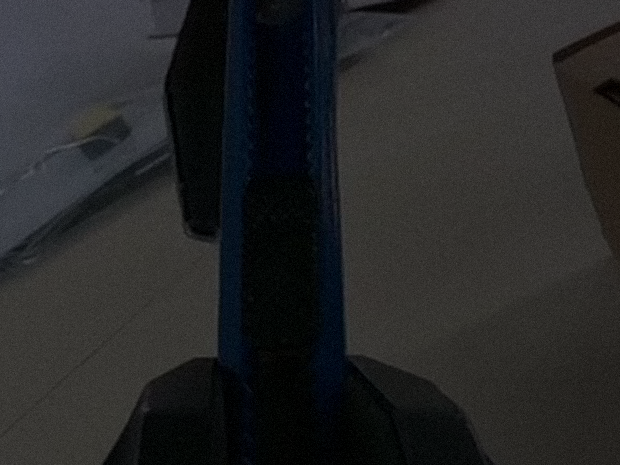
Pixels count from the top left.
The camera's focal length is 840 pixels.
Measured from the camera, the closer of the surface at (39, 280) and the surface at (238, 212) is the surface at (238, 212).
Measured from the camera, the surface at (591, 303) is 0.230 m away.
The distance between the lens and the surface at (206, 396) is 0.080 m.
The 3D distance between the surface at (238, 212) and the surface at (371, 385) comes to 0.027 m.
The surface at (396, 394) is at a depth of 0.081 m.
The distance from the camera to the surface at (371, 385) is 0.084 m.
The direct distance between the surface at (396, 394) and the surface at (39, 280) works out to 0.464 m.
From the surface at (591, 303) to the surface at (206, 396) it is 0.172 m.
